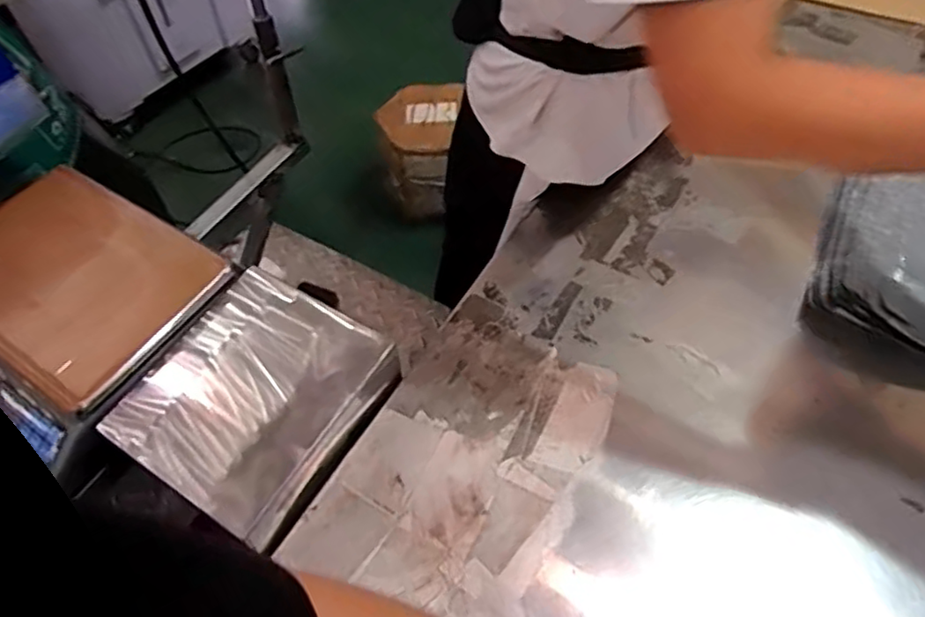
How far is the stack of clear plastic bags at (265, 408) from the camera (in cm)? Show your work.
Edge pixels: (319, 301), (174, 492)
Physical size ≈ 24.4 cm
Size in the image = sqrt((319 - 174)^2 + (492 - 301)^2) = 240 px
Focal length ≈ 650 px
Distance from the camera = focal length * physical size / size in the image = 650 * 24.4 / 240 = 66.1 cm
